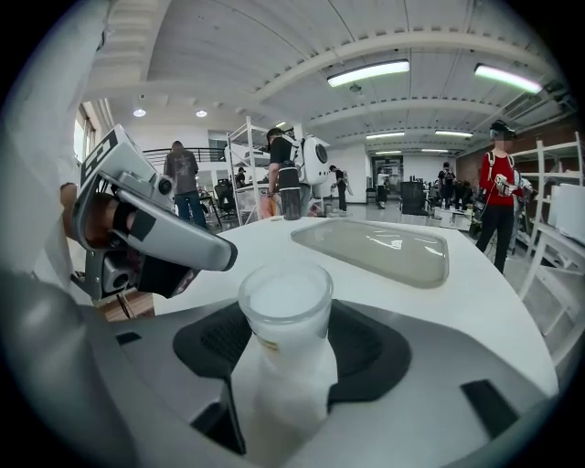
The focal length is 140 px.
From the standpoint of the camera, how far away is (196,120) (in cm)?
503.6

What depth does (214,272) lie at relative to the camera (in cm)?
26.3

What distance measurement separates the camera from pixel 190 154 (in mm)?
1688

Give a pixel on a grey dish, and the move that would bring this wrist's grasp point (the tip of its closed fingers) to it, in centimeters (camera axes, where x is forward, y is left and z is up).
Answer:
(375,249), offset (16.5, -18.7, 1.8)

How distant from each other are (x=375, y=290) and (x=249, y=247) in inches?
12.48

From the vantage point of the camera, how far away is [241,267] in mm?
277

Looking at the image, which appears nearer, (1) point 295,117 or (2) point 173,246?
(2) point 173,246

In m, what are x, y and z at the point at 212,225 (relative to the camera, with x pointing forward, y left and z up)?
(3.388, 2.110, 0.200)

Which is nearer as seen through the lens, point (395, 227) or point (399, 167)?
point (395, 227)

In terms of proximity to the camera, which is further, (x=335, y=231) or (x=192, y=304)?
(x=335, y=231)

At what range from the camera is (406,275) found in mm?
174

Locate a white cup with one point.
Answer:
(285, 306)

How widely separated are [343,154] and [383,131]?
78.82 inches

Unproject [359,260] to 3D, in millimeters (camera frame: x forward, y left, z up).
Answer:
(241, -126, -51)

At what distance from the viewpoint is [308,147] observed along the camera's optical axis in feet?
3.668

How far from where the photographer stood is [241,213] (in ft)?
7.820

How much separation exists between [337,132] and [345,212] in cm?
296.8

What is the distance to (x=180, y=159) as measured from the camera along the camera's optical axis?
5.122 feet

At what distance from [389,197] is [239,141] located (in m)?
6.554
